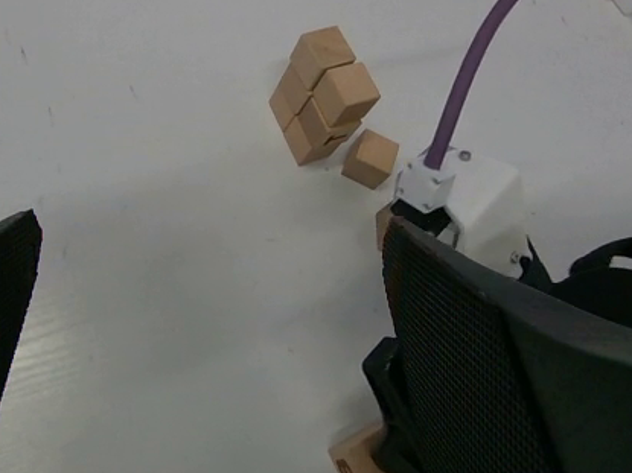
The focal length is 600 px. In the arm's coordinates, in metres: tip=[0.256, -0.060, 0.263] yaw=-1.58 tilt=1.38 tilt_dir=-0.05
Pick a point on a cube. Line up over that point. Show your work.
Cube: at (370, 160)
Going straight down, the gripper lands at: (131, 370)
Gap right in the image: about 0.162 m
Gap up in the image: about 0.153 m
Image right, in the arm's axes = (cos(yaw), sin(yaw)) = (cos(-1.58), sin(-1.58)) = (-0.009, -1.000)
Image up, in the arm's axes = (-sin(yaw), cos(yaw)) = (1.000, -0.009)
Move = gap right * image right + gap up * image up = 0.162 * (-0.009, -1.000) + 0.153 * (1.000, -0.009) = (0.152, -0.163) m
New position = tip + move = (0.256, -0.060) + (0.152, -0.163) = (0.408, -0.223) m
Length of the move = sqrt(0.152^2 + (-0.163)^2) = 0.223 m
Lined up to begin with (within 0.02 m)? 0.223 >= 0.02, so no
